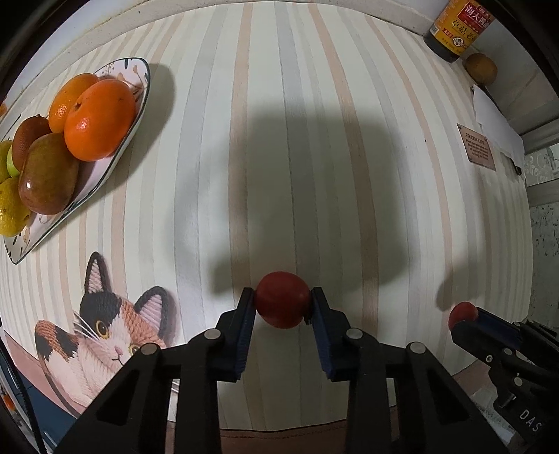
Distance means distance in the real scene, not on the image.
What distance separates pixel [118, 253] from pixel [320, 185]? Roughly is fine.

150 mm

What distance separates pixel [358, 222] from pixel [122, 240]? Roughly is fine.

165 mm

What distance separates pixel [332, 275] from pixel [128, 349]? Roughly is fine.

162 mm

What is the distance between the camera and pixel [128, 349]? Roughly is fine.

117 mm

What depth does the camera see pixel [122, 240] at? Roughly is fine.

123 mm

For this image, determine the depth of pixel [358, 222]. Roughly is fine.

135 mm

